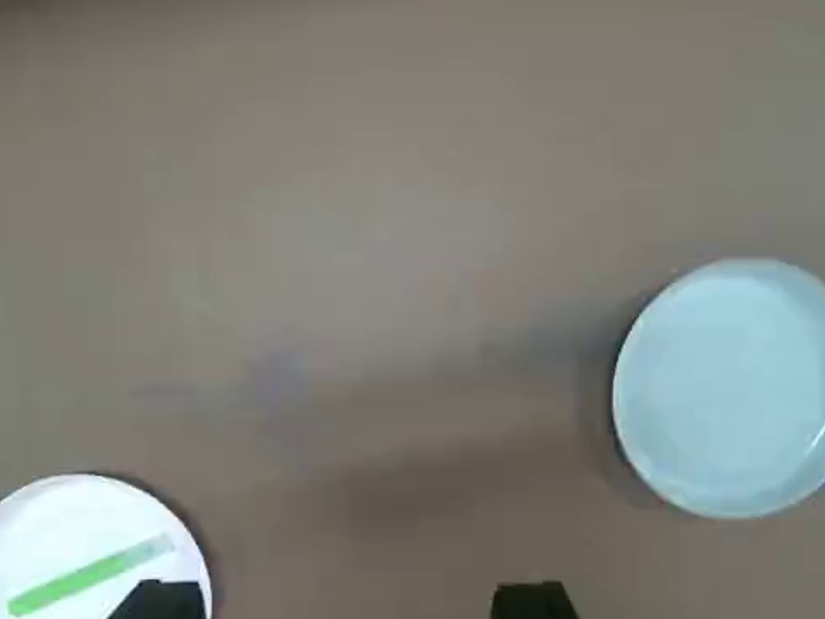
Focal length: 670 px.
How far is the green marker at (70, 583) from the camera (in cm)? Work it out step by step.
Real size ≈ 13.6 cm
Opposite edges: (7, 611), (167, 543)
Size in pixels = √((167 − 7)² + (611 − 543)²) = 174 px
Distance = focal length × real size ÷ size in pixels = 670 × 13.6 ÷ 174 = 52.4 cm
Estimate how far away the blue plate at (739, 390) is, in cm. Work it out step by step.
Real size ≈ 18.6 cm
Opposite edges: (741, 259), (741, 518)
Size in pixels = 518 − 259 = 259 px
Distance = focal length × real size ÷ size in pixels = 670 × 18.6 ÷ 259 = 48.1 cm
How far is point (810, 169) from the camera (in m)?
0.472
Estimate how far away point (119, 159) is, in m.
0.471
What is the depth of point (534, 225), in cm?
47.6
